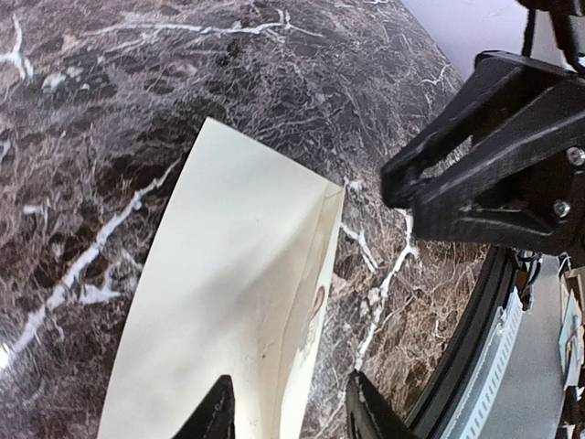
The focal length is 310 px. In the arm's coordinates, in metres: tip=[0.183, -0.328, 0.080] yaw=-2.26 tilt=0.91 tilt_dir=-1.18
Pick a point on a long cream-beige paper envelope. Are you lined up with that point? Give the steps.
Long cream-beige paper envelope: at (230, 299)
Spot straight below the gripper: (221, 366)
Error right in the picture ~ 0.004 m
Error up in the picture ~ 0.036 m
Picture right, in the arm's axes = (cos(yaw), sin(yaw)) = (cos(-2.26), sin(-2.26)) = (-0.636, -0.772)
Picture up, in the arm's axes = (-sin(yaw), cos(yaw)) = (0.772, -0.636)
Move = error right * picture right + error up * picture up = 0.004 * (-0.636, -0.772) + 0.036 * (0.772, -0.636) = (0.025, -0.026) m
Goal = tip + move = (0.183, -0.328) + (0.025, -0.026) = (0.208, -0.354) m
Length of the move = sqrt(0.025**2 + (-0.026)**2) = 0.036 m
Lined up (within 0.02 m)? 0.036 >= 0.02, so no
